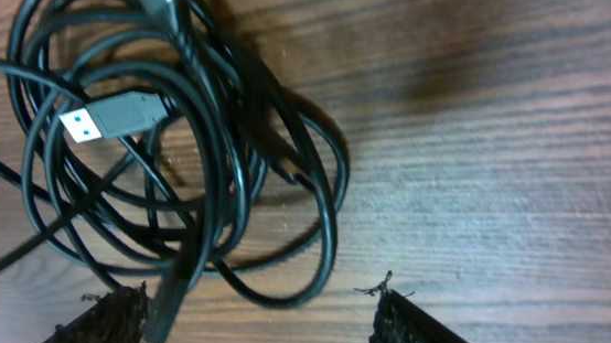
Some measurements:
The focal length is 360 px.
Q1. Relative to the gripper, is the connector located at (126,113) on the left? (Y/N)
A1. Y

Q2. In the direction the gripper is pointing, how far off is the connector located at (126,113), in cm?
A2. 5.4

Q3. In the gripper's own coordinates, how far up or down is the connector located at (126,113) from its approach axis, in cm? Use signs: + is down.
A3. -3.9

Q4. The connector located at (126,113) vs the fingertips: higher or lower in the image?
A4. higher

